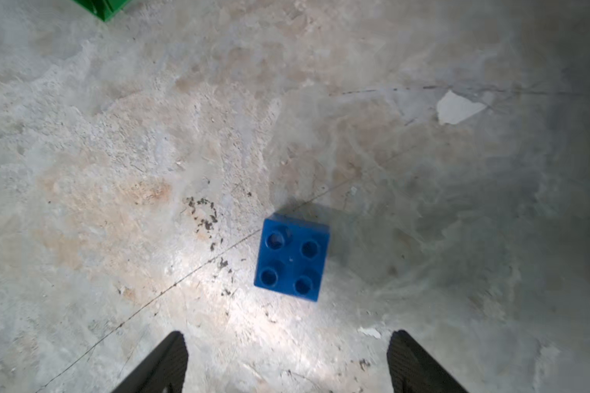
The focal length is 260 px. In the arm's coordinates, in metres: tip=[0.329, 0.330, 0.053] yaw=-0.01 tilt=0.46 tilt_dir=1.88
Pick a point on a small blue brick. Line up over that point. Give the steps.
Small blue brick: at (293, 244)
Where the gripper would land: (296, 294)
Offset right in the picture ≈ 0.001 m
Offset up in the picture ≈ 0.029 m
Picture right, in the arm's axes = (cos(yaw), sin(yaw)) = (cos(-0.01), sin(-0.01)) = (1.000, -0.010)
Picture up, in the arm's axes = (-sin(yaw), cos(yaw)) = (0.010, 1.000)
Move = offset right × picture right + offset up × picture up = 0.001 × (1.000, -0.010) + 0.029 × (0.010, 1.000) = (0.001, 0.029) m
New position = tip + move = (0.329, 0.330) + (0.001, 0.029) = (0.330, 0.359) m
Length of the move = √(0.001² + 0.029²) = 0.029 m
Lined up before the move (within 0.02 m)? 0.029 ≥ 0.02, so no
